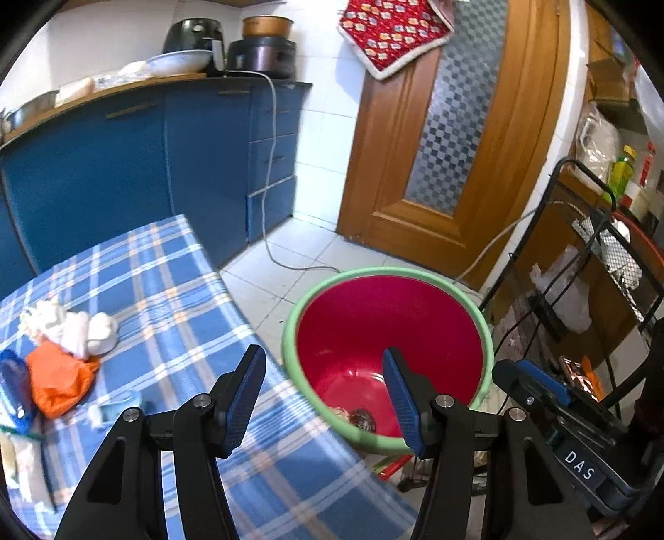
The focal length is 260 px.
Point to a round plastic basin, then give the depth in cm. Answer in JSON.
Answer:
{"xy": [487, 337], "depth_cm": 26.3}

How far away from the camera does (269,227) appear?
1288 millimetres

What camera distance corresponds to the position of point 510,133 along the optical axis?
2.386 ft

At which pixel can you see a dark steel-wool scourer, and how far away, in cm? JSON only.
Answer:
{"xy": [362, 416], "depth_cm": 41.2}

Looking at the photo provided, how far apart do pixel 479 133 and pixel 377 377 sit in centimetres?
103.6

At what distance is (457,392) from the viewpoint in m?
0.285

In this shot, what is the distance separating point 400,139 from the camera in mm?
944

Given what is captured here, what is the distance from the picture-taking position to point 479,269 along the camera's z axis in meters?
1.166

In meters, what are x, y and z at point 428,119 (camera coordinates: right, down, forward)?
(0.429, -0.689, 0.852)

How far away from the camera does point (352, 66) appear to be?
842mm

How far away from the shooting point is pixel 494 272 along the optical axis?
3.756 ft

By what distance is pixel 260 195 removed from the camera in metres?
1.096

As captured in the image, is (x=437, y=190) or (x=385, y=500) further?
(x=437, y=190)

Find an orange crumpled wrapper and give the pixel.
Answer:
(58, 384)

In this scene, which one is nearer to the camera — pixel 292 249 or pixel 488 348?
pixel 488 348

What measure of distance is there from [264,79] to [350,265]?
3.034 ft

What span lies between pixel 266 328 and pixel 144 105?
0.833 m

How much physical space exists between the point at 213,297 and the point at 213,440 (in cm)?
20.7

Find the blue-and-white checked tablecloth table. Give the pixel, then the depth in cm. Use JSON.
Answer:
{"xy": [174, 283], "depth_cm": 25.4}

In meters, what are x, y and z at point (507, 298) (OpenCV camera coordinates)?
(0.427, 0.033, 0.495)

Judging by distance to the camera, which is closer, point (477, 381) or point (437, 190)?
point (477, 381)
